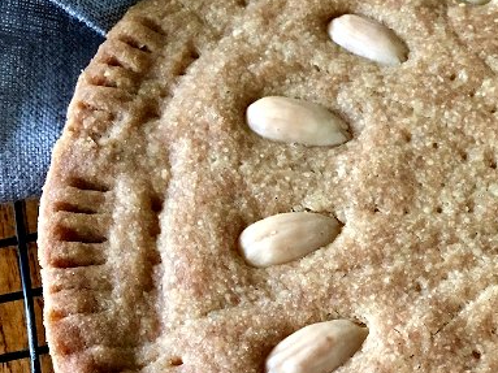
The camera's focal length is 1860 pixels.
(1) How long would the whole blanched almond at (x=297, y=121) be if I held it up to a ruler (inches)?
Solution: 0.9
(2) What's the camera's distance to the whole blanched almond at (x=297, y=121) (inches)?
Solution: 15.3
